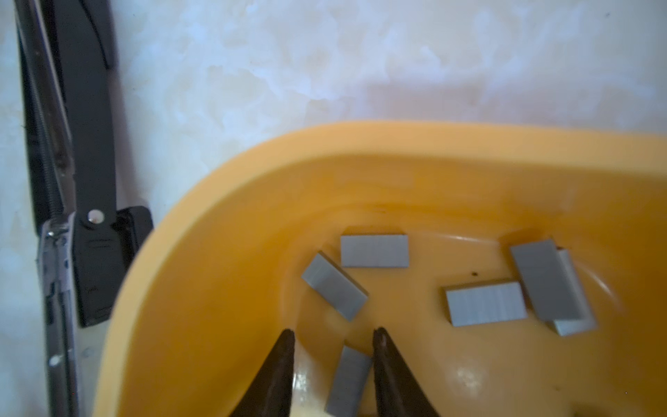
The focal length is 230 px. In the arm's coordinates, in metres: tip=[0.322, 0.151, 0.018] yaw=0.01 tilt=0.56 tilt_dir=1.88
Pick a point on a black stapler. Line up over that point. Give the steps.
Black stapler: pixel (90, 253)
Spot straight below the gripper: (331, 335)
Offset right in the picture: about -0.099 m
Offset up in the picture: about 0.034 m
Picture right, in the arm's axes = (cos(yaw), sin(yaw)) = (cos(0.01), sin(0.01)) = (1.000, 0.010)
Picture up, in the arm's axes = (-sin(yaw), cos(yaw)) = (-0.010, 1.000)
Move = offset right * picture right + offset up * picture up = -0.099 * (1.000, 0.010) + 0.034 * (-0.010, 1.000) = (-0.099, 0.033) m
Goal = tip + move = (0.322, 0.151) + (-0.099, 0.033) = (0.223, 0.184) m
Length of the move = sqrt((-0.099)^2 + 0.033^2) = 0.104 m
Already lined up (within 0.02 m)? 0.104 >= 0.02, so no
